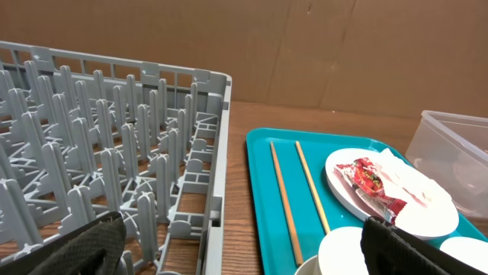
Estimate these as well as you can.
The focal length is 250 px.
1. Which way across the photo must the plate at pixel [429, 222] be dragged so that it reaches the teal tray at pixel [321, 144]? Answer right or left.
Left
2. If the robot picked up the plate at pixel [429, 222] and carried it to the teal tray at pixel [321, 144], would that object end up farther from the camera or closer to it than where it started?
Farther
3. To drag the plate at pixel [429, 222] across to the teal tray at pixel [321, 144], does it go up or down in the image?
Up
